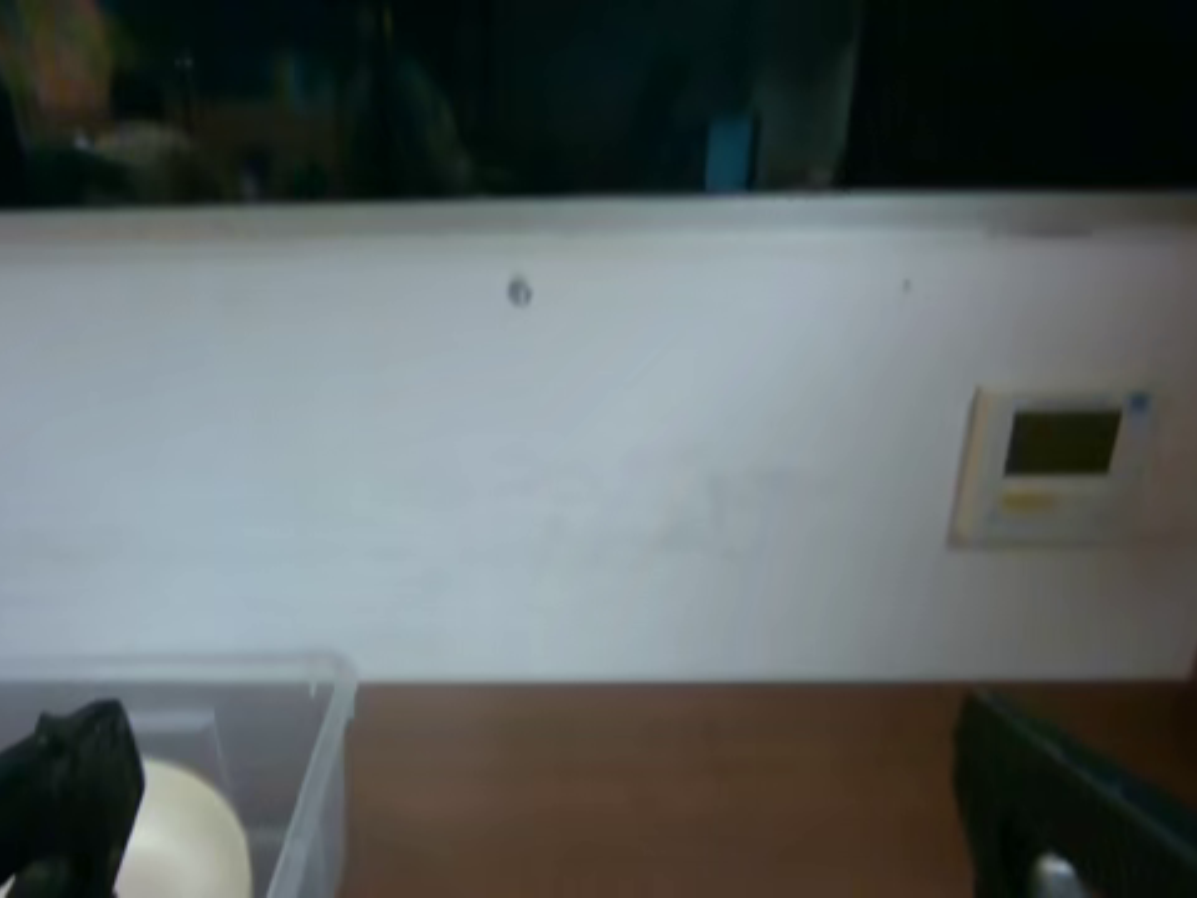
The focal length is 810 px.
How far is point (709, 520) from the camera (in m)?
0.643
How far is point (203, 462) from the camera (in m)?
0.633
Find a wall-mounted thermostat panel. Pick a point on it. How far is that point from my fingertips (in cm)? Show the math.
Where the fingertips would meet: pixel (524, 743), depth ≈ 9.5 cm
Wall-mounted thermostat panel: pixel (1056, 462), depth ≈ 61.6 cm
Forward = object depth − fingertip depth = 61.6 − 9.5 = 52.1 cm
Right of the fingertips ≈ 40.6 cm
Down from the fingertips ≈ -2.2 cm
Straight-line distance = √(forward² + right² + down²) = √(52.1² + 40.6² + (-2.2)²) = 66.1 cm
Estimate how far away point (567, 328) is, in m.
0.592
